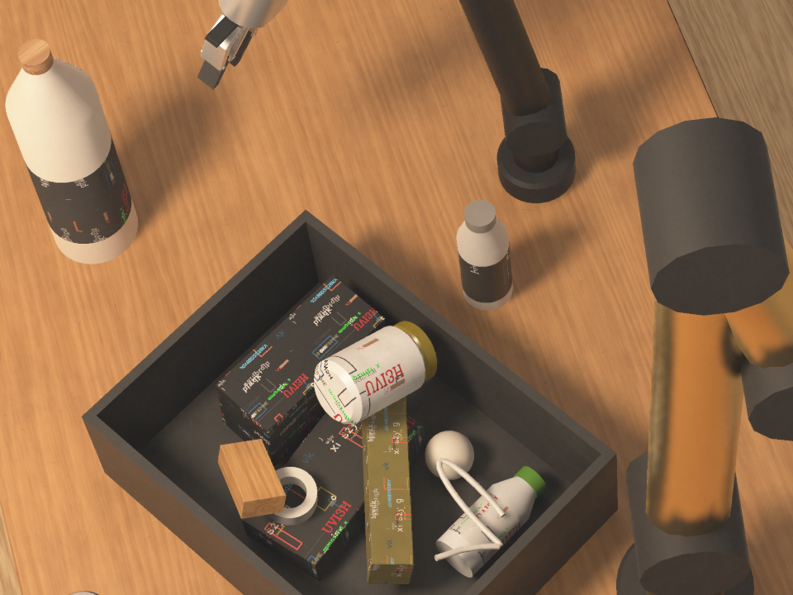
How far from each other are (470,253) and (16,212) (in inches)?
19.87

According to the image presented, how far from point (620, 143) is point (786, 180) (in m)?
0.785

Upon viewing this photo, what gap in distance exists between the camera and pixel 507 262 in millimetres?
2508

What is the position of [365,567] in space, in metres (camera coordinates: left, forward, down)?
(0.029, 2.430, 0.255)

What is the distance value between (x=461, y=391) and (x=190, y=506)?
312mm

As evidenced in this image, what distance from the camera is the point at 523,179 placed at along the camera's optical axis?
2593mm

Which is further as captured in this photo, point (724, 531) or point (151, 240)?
point (151, 240)

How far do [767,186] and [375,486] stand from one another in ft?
2.299

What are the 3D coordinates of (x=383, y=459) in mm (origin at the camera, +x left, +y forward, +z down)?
(12, 2396, 151)

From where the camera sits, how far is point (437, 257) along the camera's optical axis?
2597 mm

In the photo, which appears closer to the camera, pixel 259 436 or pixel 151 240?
pixel 259 436

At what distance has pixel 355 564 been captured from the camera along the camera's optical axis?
7.981 ft

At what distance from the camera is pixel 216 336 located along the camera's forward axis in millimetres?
2492

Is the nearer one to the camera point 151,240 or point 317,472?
point 317,472

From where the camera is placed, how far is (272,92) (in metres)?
2.716

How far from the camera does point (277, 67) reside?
8.960 ft

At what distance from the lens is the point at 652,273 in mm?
1779
